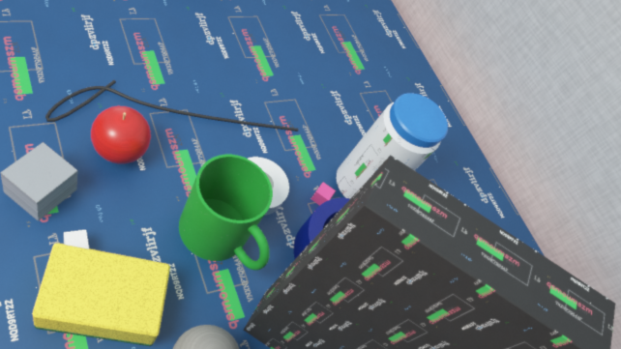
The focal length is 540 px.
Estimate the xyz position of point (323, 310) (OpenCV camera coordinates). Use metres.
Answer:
(0.011, 0.117, 0.462)

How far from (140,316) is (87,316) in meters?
0.048

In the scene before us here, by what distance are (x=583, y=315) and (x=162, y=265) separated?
0.361 metres

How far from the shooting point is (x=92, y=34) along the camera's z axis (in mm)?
694

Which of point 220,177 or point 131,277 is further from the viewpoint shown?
point 220,177

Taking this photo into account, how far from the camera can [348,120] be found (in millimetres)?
789

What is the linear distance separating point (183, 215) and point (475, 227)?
32.1 centimetres

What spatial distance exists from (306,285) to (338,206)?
0.666ft

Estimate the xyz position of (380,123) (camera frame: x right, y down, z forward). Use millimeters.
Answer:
(78, -58, 623)

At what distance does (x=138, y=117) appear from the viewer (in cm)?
58.7

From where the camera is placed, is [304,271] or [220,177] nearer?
[304,271]

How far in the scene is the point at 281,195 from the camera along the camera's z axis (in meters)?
0.651

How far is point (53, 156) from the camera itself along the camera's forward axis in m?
0.541

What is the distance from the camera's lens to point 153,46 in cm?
72.3

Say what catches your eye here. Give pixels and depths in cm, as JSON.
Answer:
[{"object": "jar", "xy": [396, 136], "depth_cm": 60.6}, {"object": "mug", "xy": [231, 199], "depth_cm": 62.5}, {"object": "cube", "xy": [322, 193], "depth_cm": 67.7}]

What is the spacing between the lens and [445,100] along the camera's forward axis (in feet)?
2.936

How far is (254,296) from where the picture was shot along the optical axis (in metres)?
0.590

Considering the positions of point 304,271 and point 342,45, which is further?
point 342,45
